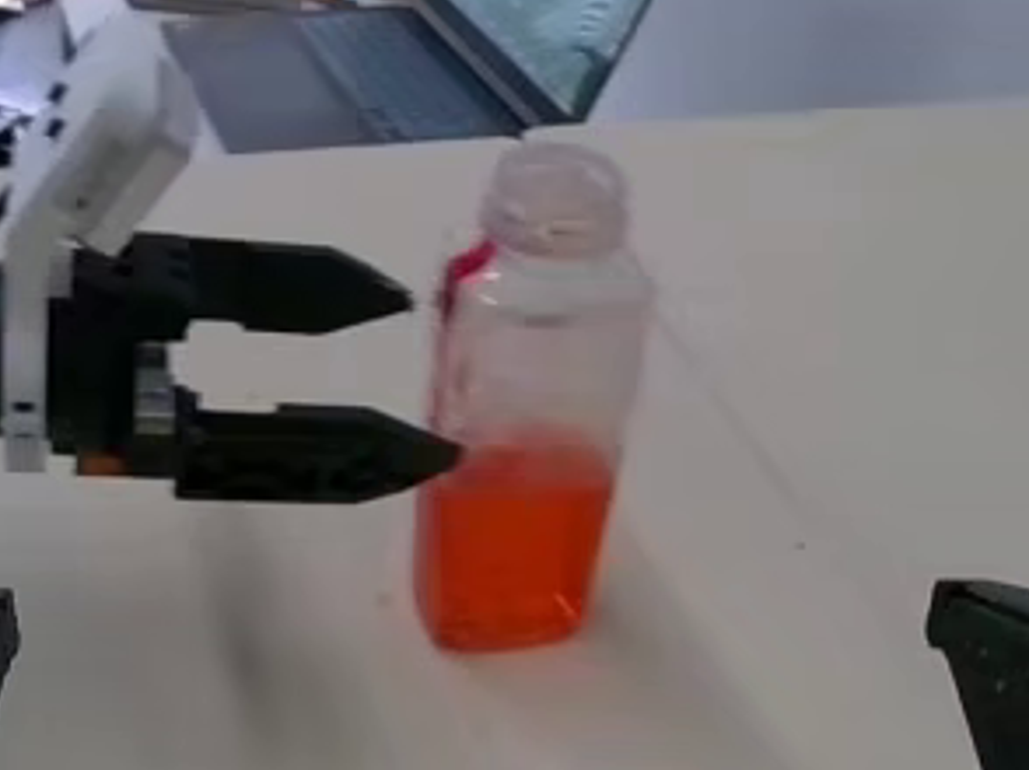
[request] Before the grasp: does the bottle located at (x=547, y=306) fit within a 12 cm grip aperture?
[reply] Yes.
